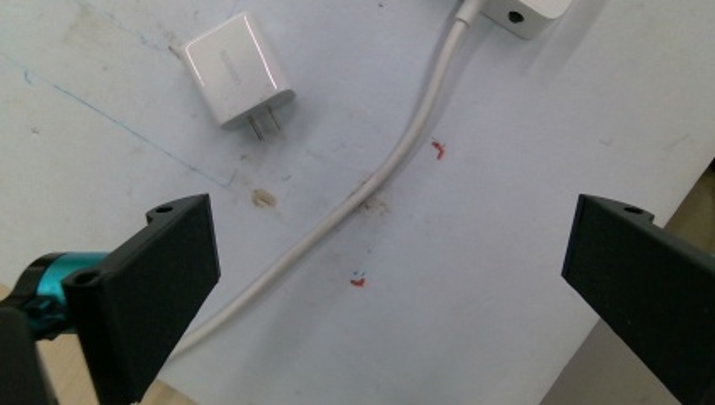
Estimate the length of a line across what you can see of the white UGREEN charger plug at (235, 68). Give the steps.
Real span ≈ 5.0 cm
Edge pixels: (214, 30), (260, 114)
Span in pixels = sqrt((260 - 214)^2 + (114 - 30)^2) = 96 px
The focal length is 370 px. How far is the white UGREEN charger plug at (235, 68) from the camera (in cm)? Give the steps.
Distance = focal length * real span / span in pixels = 370 * 5.0 / 96 = 19.3 cm
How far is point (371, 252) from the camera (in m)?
0.228
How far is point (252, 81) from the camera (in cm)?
19.7
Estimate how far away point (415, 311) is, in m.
0.230
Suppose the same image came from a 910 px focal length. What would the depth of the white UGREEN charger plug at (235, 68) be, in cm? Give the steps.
Distance = focal length * real span / span in pixels = 910 * 5.0 / 96 = 47.4 cm
